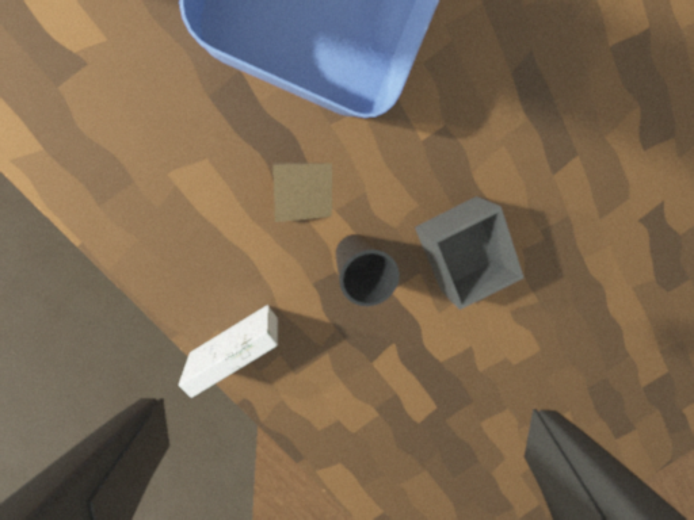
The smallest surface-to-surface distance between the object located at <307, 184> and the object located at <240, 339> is 3 in.
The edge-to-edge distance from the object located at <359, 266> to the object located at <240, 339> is 3 in.
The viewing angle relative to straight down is 21 deg.
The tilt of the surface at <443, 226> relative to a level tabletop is 89 deg.
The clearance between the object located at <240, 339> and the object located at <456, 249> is 6 in.
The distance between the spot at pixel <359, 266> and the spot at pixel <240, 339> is 5 in.
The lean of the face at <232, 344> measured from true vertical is 1 deg.
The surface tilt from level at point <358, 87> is 0 deg.
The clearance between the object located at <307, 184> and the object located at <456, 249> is 3 in.
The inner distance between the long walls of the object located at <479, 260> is 2 in.
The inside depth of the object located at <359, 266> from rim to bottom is 2 in.
